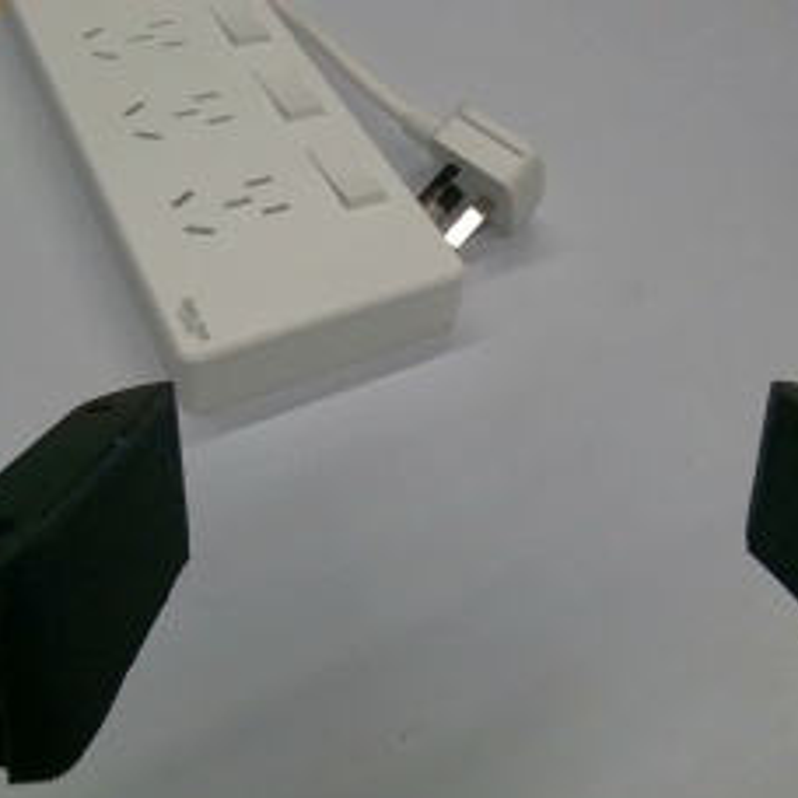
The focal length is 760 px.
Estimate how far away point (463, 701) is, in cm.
17.8
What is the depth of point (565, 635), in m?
0.191
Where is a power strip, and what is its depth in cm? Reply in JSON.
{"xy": [292, 267], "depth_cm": 21.3}
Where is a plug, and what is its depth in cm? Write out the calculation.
Location: (484, 190)
Endpoints: (446, 121), (512, 232)
Apparent span = sqrt((512 - 446)^2 + (232 - 121)^2) = 129 px
Physical span: about 4.2 cm
Depth = focal length * physical span / apparent span = 760 * 4.2 / 129 = 24.7 cm
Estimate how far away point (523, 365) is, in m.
0.236
